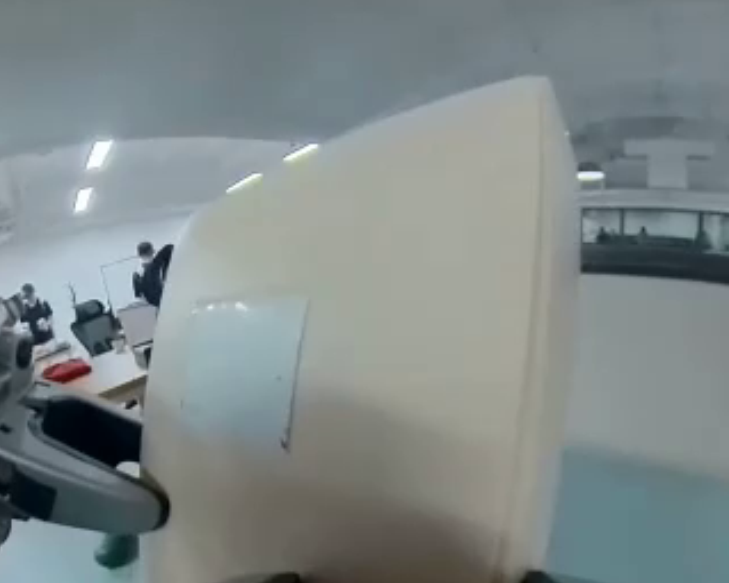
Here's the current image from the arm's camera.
**Question:** Compute the norm of the vector from point [654, 122] to point [695, 453]. In m, please. A rough figure will do.
**Answer:** 6.3 metres

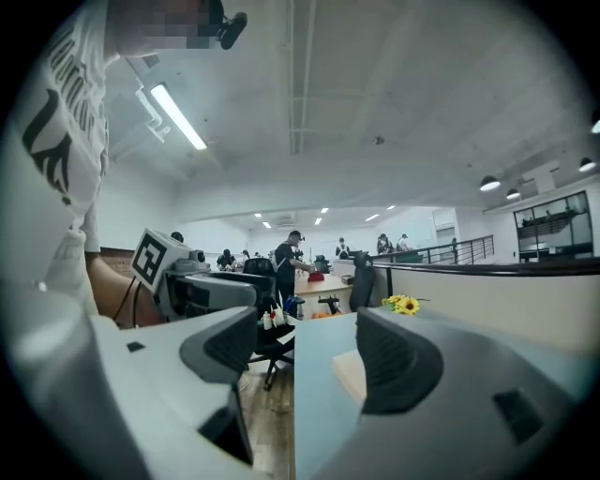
**Question:** Compute the norm of the vector from point [198, 188] to point [407, 212]. In m, please. A rough figure will do.
**Answer:** 7.4 metres

